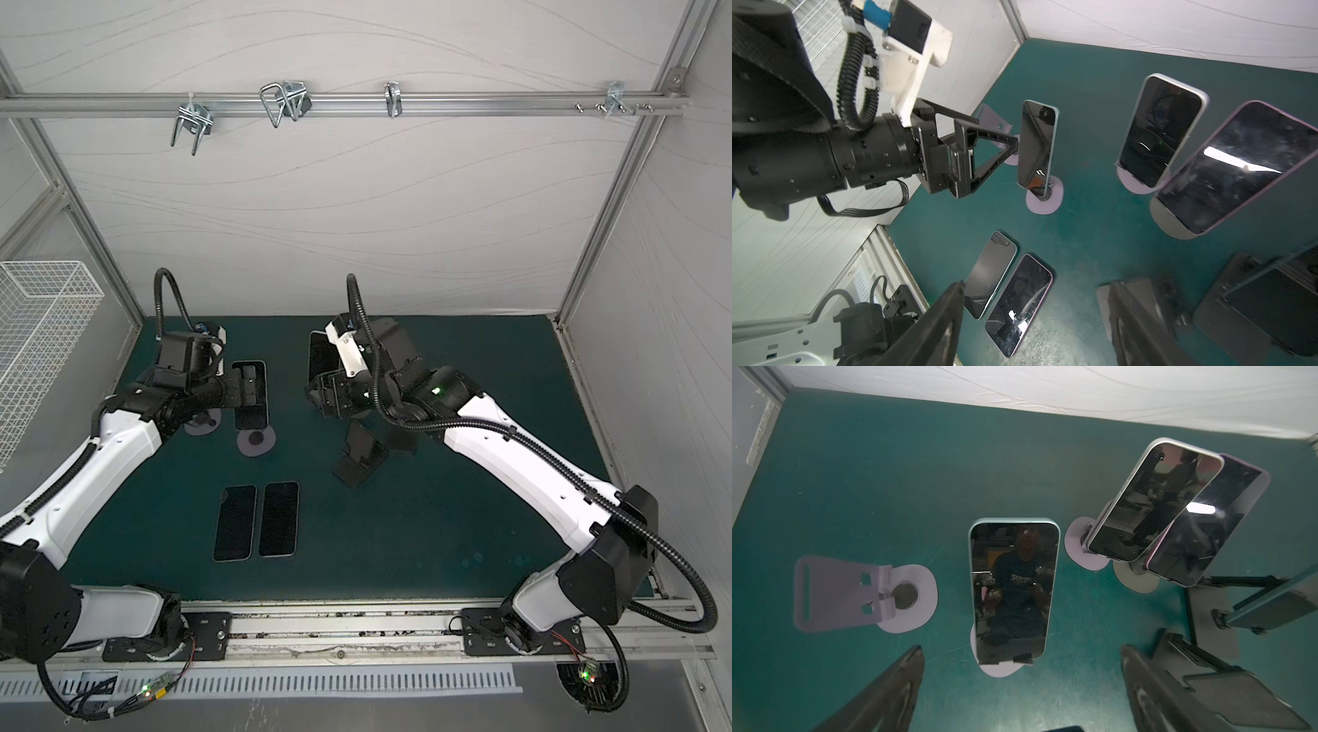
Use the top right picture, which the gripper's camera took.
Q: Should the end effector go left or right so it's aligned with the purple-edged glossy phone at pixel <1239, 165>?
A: Right.
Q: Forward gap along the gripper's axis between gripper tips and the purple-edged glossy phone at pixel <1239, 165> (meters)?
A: Approximately 0.142 meters.
